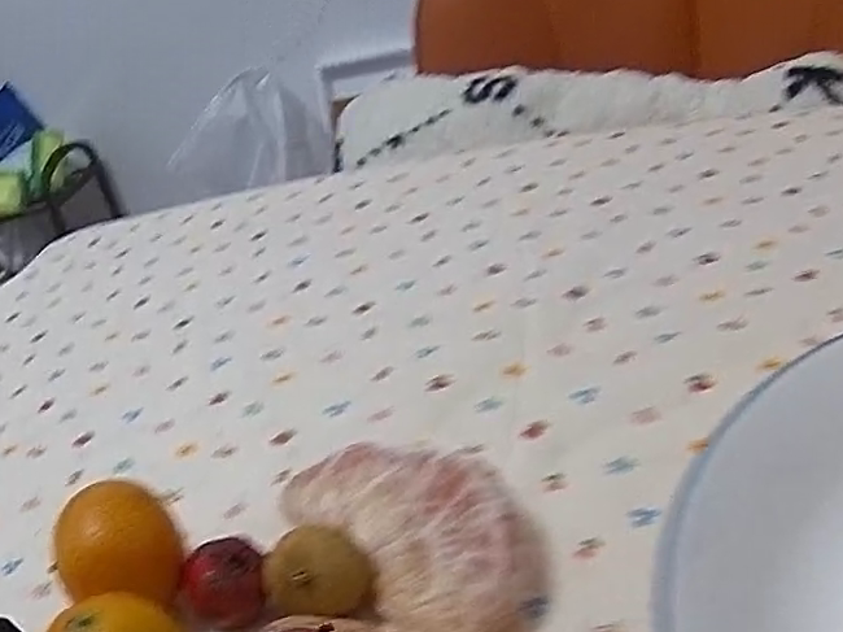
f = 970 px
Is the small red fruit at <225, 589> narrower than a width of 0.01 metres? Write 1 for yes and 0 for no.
0
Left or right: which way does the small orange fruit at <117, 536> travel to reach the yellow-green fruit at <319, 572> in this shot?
right
